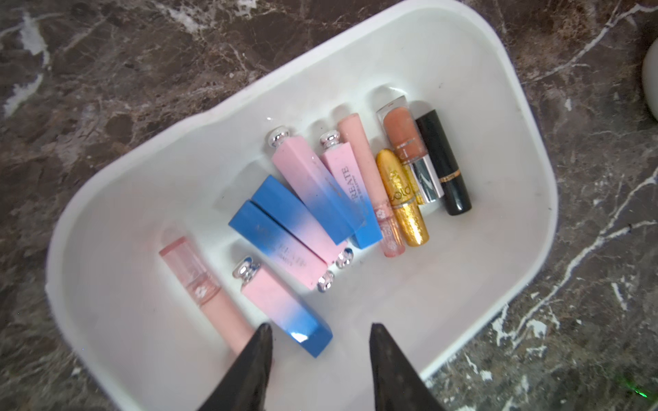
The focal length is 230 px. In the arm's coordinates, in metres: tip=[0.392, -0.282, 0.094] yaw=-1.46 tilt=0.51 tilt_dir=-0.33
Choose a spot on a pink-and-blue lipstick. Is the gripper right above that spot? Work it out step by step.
Pink-and-blue lipstick: at (280, 306)
Spot straight below the gripper: (299, 282)
Offset right in the image: about -0.014 m
Offset up in the image: about -0.015 m
Image right, in the arm's axes = (cos(yaw), sin(yaw)) = (cos(-1.46), sin(-1.46)) = (0.111, -0.994)
Image up, in the arm's axes = (-sin(yaw), cos(yaw)) = (0.994, 0.111)
Move = offset right * image right + offset up * image up = -0.014 * (0.111, -0.994) + (-0.015) * (0.994, 0.111) = (-0.016, 0.012) m
Target = tip + move = (0.392, -0.282) + (-0.016, 0.012) = (0.376, -0.270) m
Length of the move = sqrt((-0.016)^2 + 0.012^2) = 0.02000 m
Lined up (within 0.02 m)? 0.02000 >= 0.02, so no
